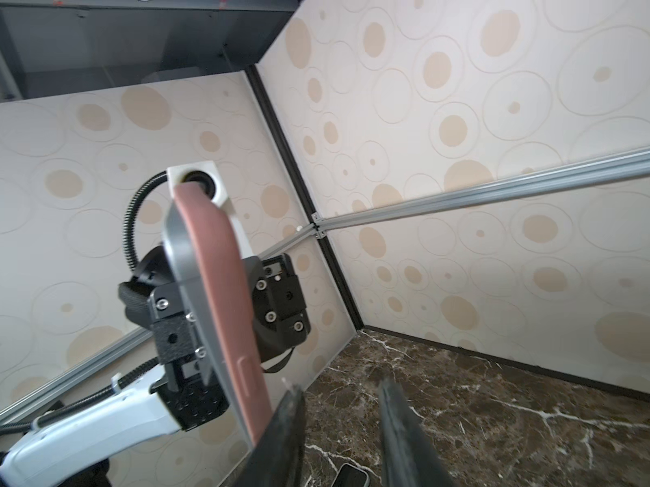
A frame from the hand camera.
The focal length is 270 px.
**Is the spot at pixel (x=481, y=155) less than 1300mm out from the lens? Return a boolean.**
true

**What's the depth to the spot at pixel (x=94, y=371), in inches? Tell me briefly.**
Looking through the camera, the spot at pixel (x=94, y=371) is about 24.6in away.

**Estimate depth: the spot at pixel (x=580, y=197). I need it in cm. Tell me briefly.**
The estimated depth of the spot at pixel (x=580, y=197) from the camera is 44.3cm.

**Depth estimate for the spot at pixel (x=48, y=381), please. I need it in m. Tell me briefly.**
Relative to the camera, the spot at pixel (x=48, y=381) sits at a depth of 0.601m.

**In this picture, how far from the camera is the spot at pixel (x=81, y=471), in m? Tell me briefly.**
The spot at pixel (x=81, y=471) sits 0.305m from the camera.

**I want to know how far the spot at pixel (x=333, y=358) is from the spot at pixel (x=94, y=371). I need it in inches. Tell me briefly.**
The Euclidean distance from the spot at pixel (x=333, y=358) to the spot at pixel (x=94, y=371) measures 25.7in.

